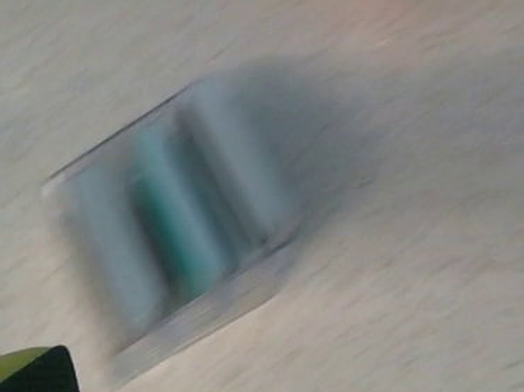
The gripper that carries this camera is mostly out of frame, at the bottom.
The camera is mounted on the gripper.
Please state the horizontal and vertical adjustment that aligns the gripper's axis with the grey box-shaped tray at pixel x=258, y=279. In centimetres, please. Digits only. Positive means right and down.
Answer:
-3.7, 9.4
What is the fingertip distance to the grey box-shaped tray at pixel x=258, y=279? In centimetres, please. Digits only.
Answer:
18.1
